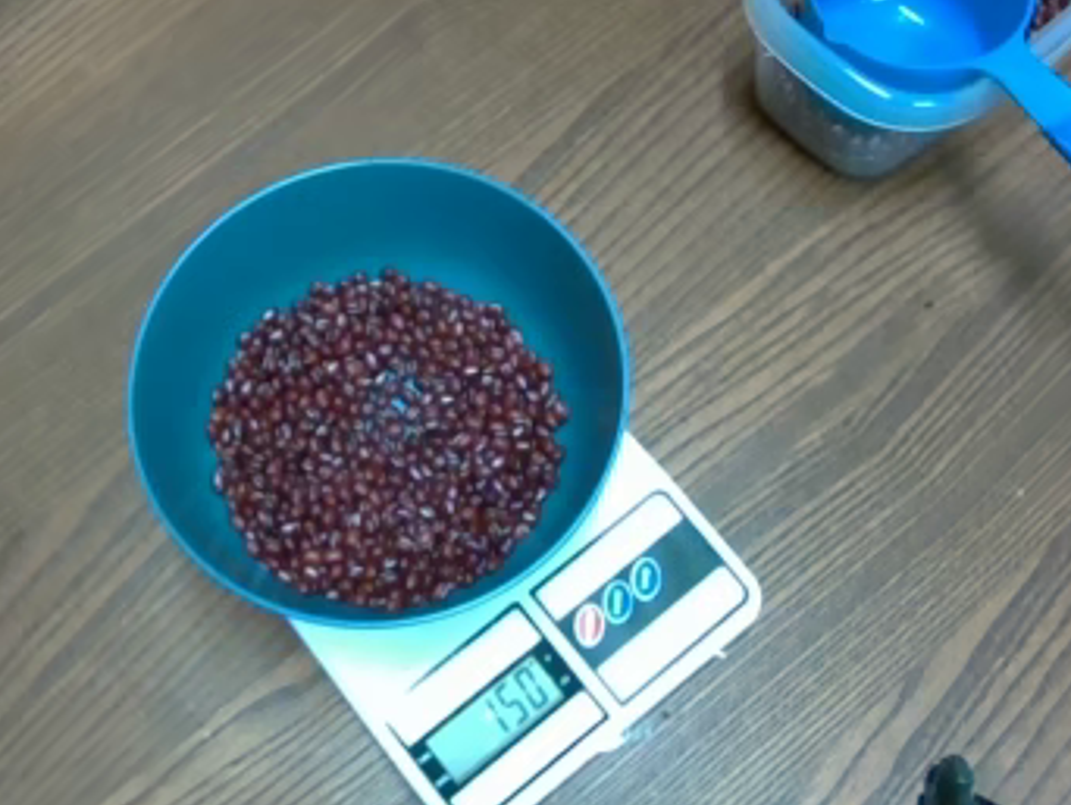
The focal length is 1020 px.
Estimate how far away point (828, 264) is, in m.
0.454
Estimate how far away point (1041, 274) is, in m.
0.446
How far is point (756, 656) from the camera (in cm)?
40.2
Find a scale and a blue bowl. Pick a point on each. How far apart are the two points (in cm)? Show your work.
Scale: pixel (502, 690), depth ≈ 38.8 cm
Blue bowl: pixel (418, 217), depth ≈ 38.5 cm
Gap across the image ≈ 18.2 cm
Depth gap = 38.8 - 38.5 = 0.3 cm
Total distance = sqrt(gap across the image^2 + depth gap^2) = sqrt(18.2^2 + 0.3^2) = 18.2 cm
